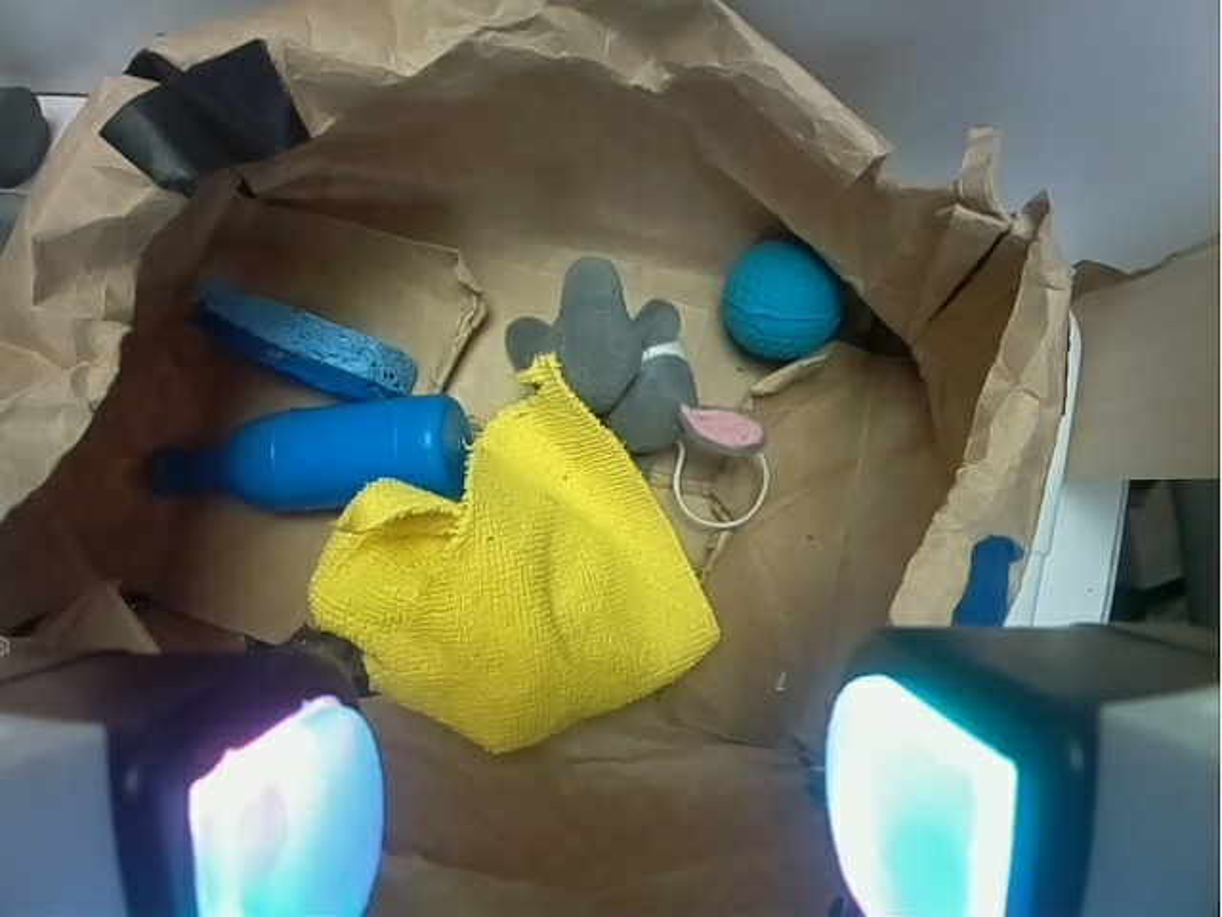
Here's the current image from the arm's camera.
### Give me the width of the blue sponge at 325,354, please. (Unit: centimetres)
2.0 cm

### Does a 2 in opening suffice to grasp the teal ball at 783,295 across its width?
Yes.

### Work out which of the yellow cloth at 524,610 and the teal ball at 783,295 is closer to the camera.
the yellow cloth

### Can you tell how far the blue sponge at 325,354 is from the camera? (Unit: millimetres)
It's 198 mm away.

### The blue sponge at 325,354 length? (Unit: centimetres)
It measures roughly 7.5 cm.

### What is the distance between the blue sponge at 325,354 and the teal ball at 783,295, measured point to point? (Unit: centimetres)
approx 14.6 cm

